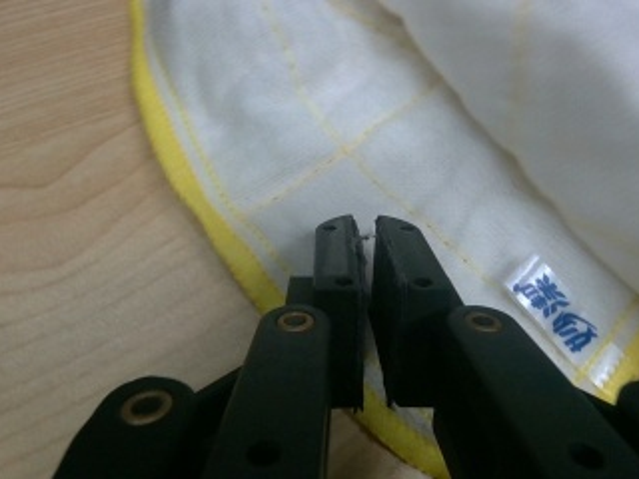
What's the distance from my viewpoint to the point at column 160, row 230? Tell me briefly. The estimated depth of the point at column 160, row 230 from the camera is 0.114 meters.
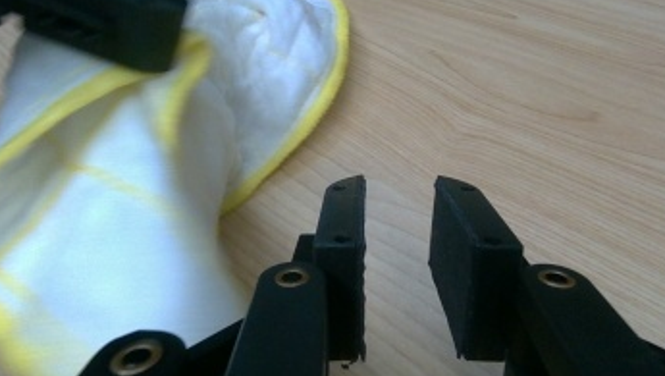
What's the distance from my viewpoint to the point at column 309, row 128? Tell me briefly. The estimated depth of the point at column 309, row 128 from the camera is 0.212 meters.
